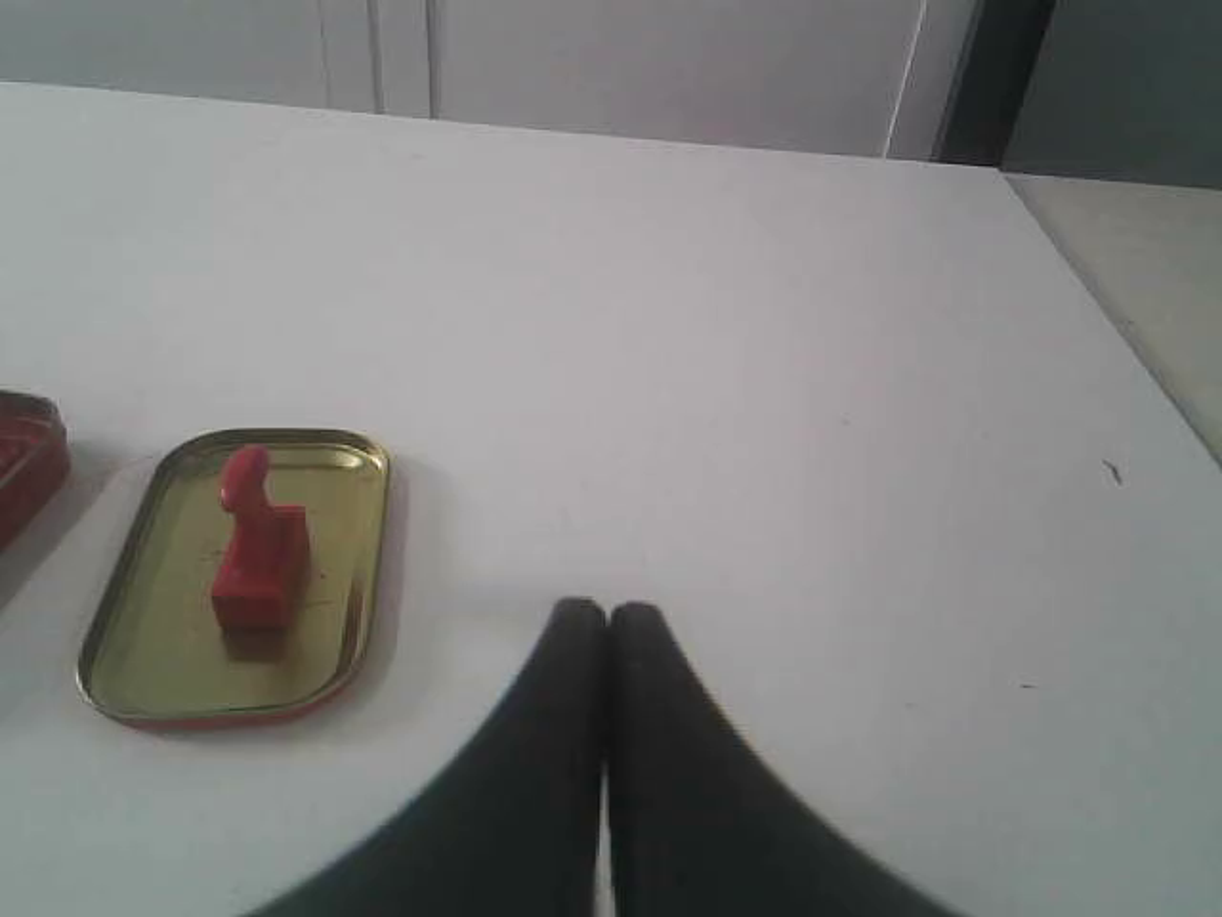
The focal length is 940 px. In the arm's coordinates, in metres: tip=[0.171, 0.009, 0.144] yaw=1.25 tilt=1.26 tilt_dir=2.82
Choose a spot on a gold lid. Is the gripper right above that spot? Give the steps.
Gold lid: pixel (163, 660)
Going straight down, the gripper lands: below the image
Error right in the image ≈ -0.141 m
Error up in the image ≈ 0.122 m
Image right, in the arm's axes = (cos(yaw), sin(yaw)) = (cos(1.25), sin(1.25)) = (0.315, 0.949)
Image up, in the arm's axes = (-sin(yaw), cos(yaw)) = (-0.949, 0.315)
Move = error right * image right + error up * image up = -0.141 * (0.315, 0.949) + 0.122 * (-0.949, 0.315) = (-0.160, -0.095) m
New position = tip + move = (0.171, 0.009) + (-0.160, -0.095) = (0.011, -0.086) m
Length of the move = sqrt((-0.160)^2 + (-0.095)^2) = 0.186 m
Lined up (within 0.02 m)? 0.186 >= 0.02, so no
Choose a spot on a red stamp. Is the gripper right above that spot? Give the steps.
Red stamp: pixel (249, 554)
Going straight down, the gripper lands: below the image
Error right in the image ≈ -0.117 m
Error up in the image ≈ 0.149 m
Image right, in the arm's axes = (cos(yaw), sin(yaw)) = (cos(1.25), sin(1.25)) = (0.315, 0.949)
Image up, in the arm's axes = (-sin(yaw), cos(yaw)) = (-0.949, 0.315)
Move = error right * image right + error up * image up = -0.117 * (0.315, 0.949) + 0.149 * (-0.949, 0.315) = (-0.178, -0.064) m
New position = tip + move = (0.171, 0.009) + (-0.178, -0.064) = (-0.007, -0.055) m
Length of the move = sqrt((-0.178)^2 + (-0.064)^2) = 0.189 m
Lined up (within 0.02 m)? 0.189 >= 0.02, so no
